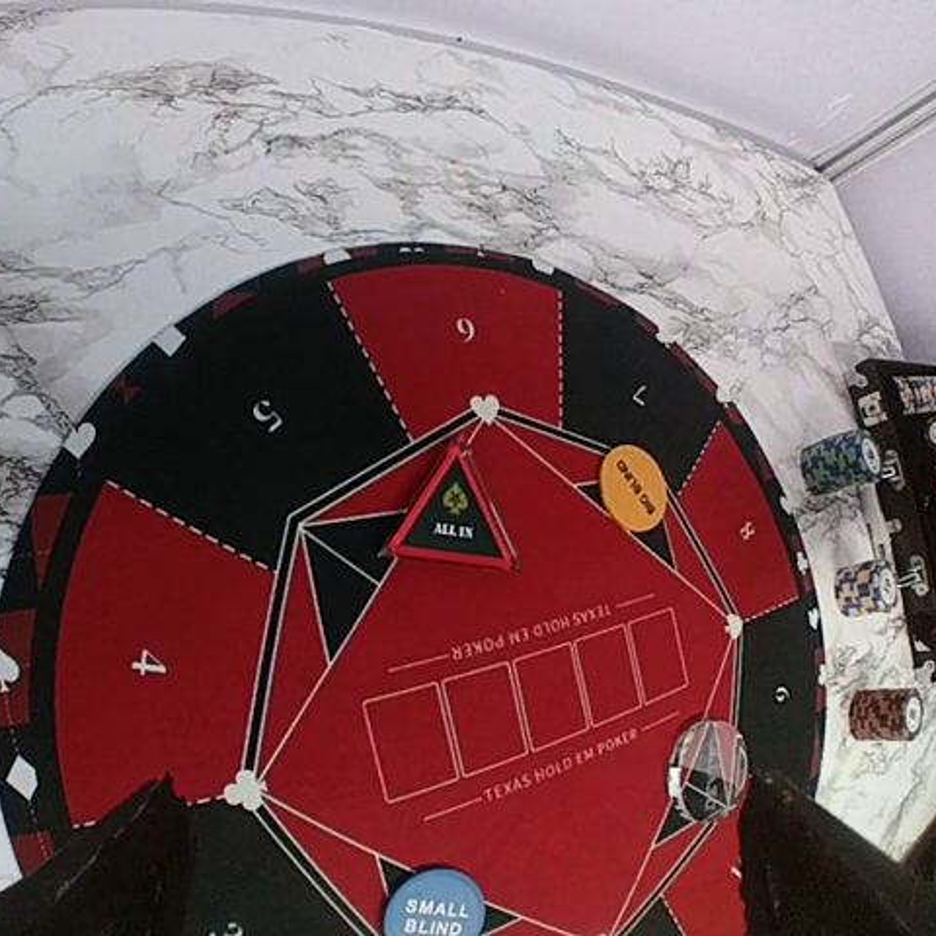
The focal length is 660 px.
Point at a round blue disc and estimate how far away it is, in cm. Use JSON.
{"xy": [437, 901], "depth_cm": 24.7}
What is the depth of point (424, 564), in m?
0.291
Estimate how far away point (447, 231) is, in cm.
35.1
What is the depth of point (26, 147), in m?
0.248
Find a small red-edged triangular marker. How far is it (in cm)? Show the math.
Position in the image: (451, 525)
Endpoints: (451, 561), (466, 445)
Size in the image = √((466 - 451)² + (561 - 445)²) = 117 px
Actual size ≈ 5.5 cm
Depth = focal length × actual size / size in the image = 660 × 5.5 / 117 = 31.0 cm
